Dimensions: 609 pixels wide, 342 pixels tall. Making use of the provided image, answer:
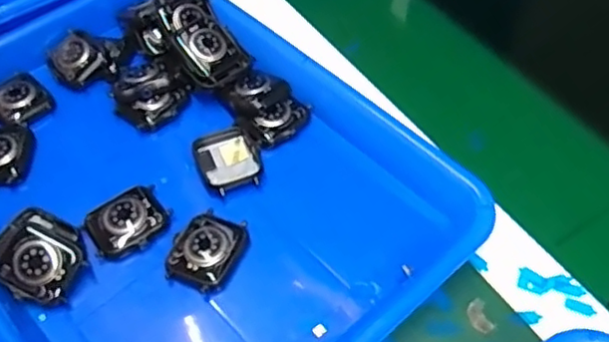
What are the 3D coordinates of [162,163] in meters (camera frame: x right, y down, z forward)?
(-0.091, -0.005, 0.409)

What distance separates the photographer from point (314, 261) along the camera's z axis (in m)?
0.36

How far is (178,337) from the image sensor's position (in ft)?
1.10

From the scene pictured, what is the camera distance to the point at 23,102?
0.43 m

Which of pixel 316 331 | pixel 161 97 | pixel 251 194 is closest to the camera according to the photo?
pixel 316 331

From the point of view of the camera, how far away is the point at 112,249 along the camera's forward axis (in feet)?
1.19

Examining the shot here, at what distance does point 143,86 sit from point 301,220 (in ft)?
0.47

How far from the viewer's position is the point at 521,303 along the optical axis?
348 mm

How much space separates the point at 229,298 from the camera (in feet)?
1.14

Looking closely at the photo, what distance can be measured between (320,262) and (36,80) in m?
0.24

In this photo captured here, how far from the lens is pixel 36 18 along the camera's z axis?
460 mm

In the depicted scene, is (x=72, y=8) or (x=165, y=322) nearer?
(x=165, y=322)

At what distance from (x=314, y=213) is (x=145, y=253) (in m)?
0.10

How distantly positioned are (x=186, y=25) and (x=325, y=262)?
19.2 centimetres

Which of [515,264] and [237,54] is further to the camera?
[237,54]

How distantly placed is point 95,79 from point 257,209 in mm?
161

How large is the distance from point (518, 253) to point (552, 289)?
27mm

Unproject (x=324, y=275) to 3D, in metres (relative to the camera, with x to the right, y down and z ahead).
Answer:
(0.011, 0.059, 0.358)

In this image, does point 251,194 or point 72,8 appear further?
point 72,8

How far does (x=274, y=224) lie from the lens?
0.38 meters

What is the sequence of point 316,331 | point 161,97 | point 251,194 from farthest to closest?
point 161,97
point 251,194
point 316,331

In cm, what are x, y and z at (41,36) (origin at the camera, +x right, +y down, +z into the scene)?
(-18.8, -9.6, 45.6)

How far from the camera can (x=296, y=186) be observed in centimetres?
39.5
